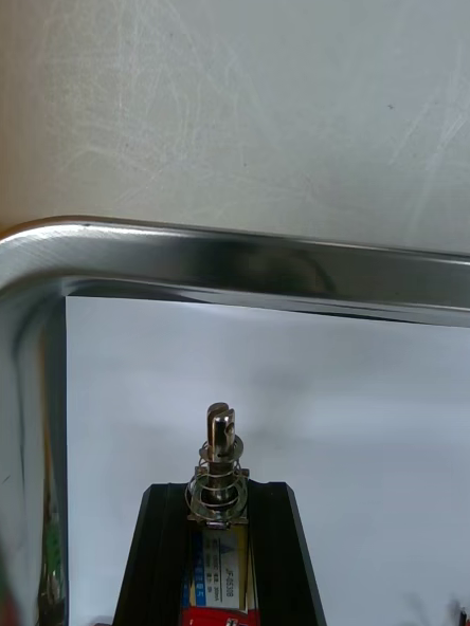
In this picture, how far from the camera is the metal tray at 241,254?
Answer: Roughly 85 millimetres.
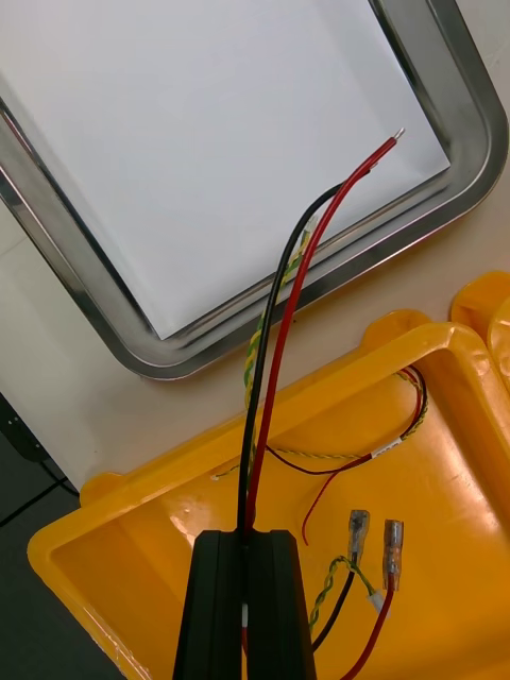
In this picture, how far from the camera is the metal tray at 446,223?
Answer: Roughly 230 millimetres.
